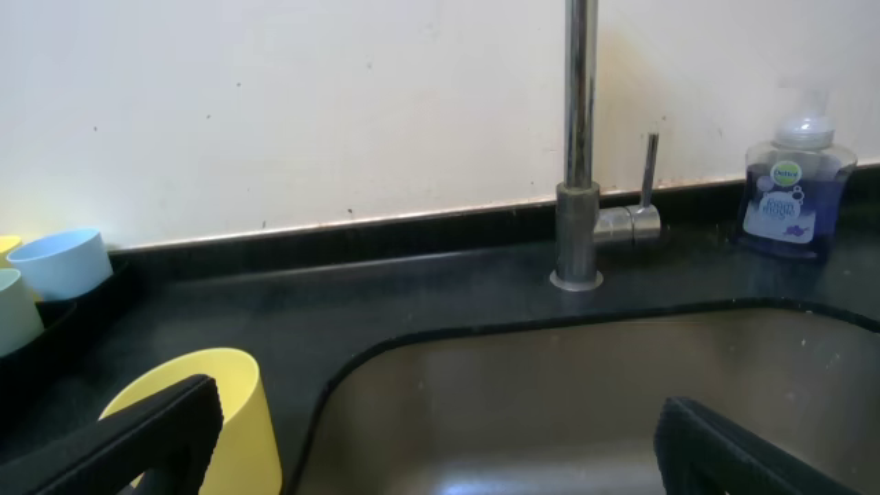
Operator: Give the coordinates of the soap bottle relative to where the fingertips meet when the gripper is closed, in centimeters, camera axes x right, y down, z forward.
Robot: (31.1, -10.8, 28.6)
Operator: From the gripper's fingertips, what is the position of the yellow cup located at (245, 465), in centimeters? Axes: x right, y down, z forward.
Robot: (-9.6, 7.2, 12.6)
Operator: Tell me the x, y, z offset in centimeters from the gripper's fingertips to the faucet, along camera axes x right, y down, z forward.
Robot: (12.8, -5.6, 27.6)
